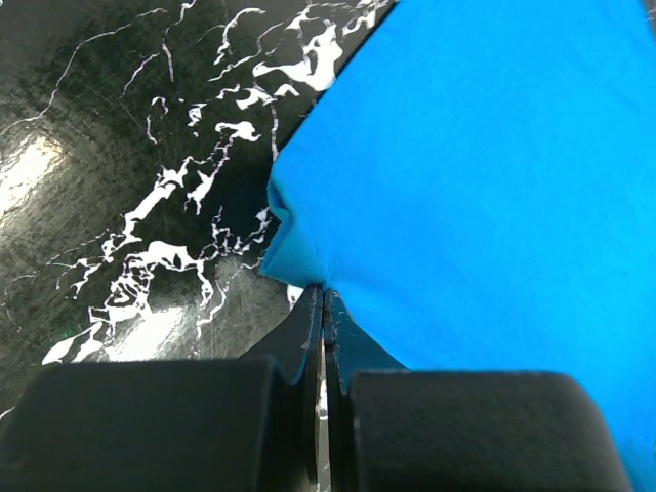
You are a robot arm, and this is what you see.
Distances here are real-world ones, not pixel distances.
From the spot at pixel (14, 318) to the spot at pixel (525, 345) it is 14.2 in.
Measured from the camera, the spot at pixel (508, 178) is 12.4 in away.
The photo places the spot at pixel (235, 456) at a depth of 1.1 in.
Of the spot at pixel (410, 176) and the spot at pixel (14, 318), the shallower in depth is the spot at pixel (14, 318).
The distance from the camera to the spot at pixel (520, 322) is 13.5 in.
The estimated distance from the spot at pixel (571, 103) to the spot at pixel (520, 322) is 7.5 in.
